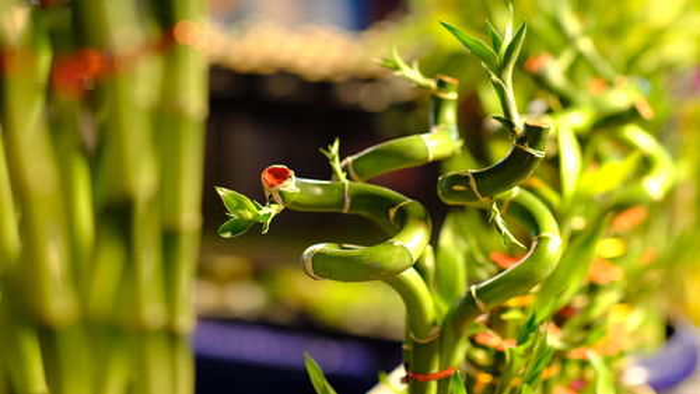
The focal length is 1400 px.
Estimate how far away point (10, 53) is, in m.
0.582
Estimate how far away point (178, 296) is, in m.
0.629
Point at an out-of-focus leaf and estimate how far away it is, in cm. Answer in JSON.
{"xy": [567, 272], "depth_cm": 62.9}
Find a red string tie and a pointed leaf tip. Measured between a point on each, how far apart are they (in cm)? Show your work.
Red string tie: at (429, 375), depth ≈ 57.9 cm
Pointed leaf tip: at (476, 48), depth ≈ 51.7 cm
Gap in the image plane ≈ 12.9 cm
Depth gap = 57.9 - 51.7 = 6.2 cm
Distance = sqrt(gap in the image plane^2 + depth gap^2) = sqrt(12.9^2 + 6.2^2) = 14.3 cm
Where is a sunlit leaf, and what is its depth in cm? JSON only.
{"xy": [569, 161], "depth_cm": 73.1}
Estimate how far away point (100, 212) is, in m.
0.609
